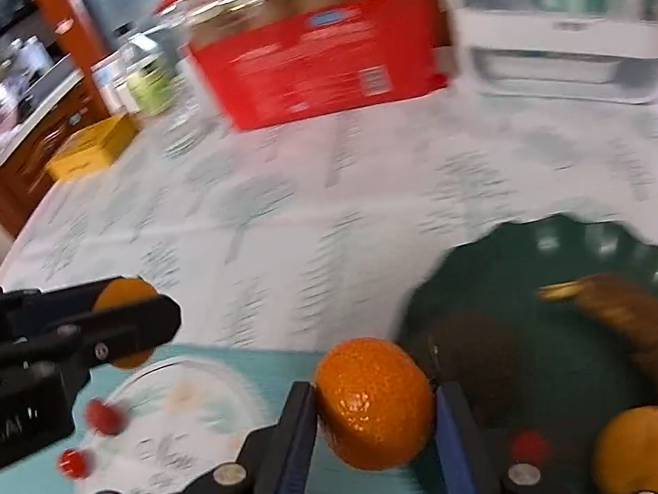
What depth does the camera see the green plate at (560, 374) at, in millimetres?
248 mm

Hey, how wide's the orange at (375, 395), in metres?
0.032 m

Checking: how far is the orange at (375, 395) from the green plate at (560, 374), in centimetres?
18.2 cm

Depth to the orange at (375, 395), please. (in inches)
4.4 in

